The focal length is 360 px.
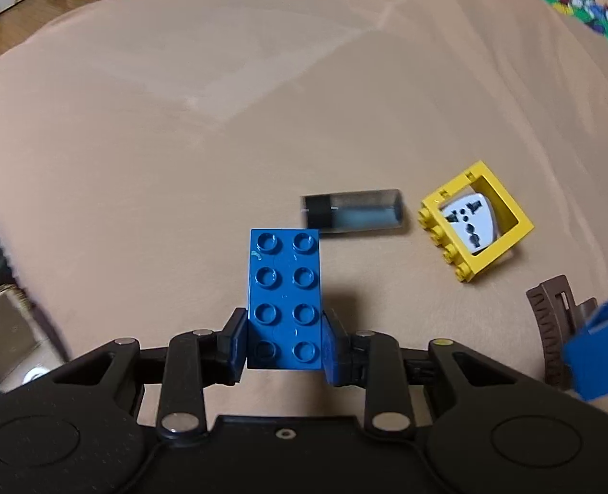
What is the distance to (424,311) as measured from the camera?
22.9 centimetres

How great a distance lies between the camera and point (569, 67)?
1.357 feet

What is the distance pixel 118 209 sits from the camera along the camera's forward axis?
10.23 inches

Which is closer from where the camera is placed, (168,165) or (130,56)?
(168,165)

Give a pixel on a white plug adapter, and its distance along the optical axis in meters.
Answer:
(471, 221), 0.218 meters

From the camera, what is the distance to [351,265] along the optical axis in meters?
0.241

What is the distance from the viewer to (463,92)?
0.351m

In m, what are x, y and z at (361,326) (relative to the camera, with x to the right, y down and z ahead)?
(0.037, 0.051, 0.223)

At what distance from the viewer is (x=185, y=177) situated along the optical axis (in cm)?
27.3

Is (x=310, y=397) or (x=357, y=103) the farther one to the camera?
(x=357, y=103)

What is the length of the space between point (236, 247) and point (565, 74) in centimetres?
57.6

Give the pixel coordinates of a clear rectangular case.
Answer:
(353, 211)

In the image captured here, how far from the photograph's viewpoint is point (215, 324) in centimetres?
22.4

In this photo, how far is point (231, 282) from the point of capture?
235 mm

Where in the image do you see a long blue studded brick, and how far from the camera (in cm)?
(286,290), 14.3 cm

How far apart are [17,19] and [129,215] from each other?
7.815 ft

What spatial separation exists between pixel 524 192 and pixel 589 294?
116mm

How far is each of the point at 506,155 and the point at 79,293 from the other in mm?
401

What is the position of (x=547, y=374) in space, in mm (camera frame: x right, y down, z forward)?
(181, 96, 208)

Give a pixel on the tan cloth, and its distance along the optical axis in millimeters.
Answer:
(188,137), 294 millimeters

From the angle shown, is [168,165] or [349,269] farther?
[168,165]
